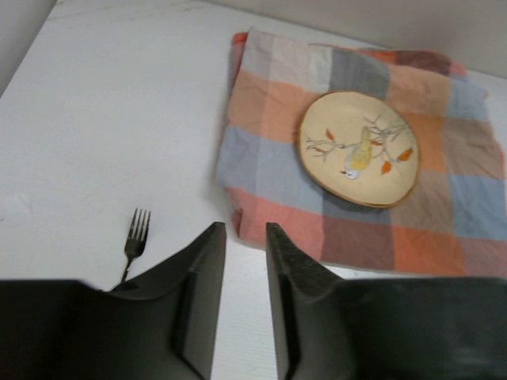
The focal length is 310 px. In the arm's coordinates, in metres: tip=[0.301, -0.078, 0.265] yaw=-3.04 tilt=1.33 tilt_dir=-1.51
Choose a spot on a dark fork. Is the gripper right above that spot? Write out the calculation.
Dark fork: pixel (136, 237)
Going straight down, the gripper lands at: (216, 293)
Gap right in the picture ≈ -0.101 m
Gap up in the picture ≈ 0.065 m
Picture right, in the arm's axes = (cos(yaw), sin(yaw)) = (cos(-3.04), sin(-3.04)) = (-0.995, -0.101)
Picture up, in the arm's axes = (-sin(yaw), cos(yaw)) = (0.101, -0.995)
Move = gap right × picture right + gap up × picture up = -0.101 × (-0.995, -0.101) + 0.065 × (0.101, -0.995) = (0.107, -0.054) m
Goal = tip + move = (0.301, -0.078) + (0.107, -0.054) = (0.408, -0.132) m
Length of the move = √(0.107² + (-0.054)²) = 0.120 m
Lined up (within 0.02 m)? 0.120 ≥ 0.02, so no
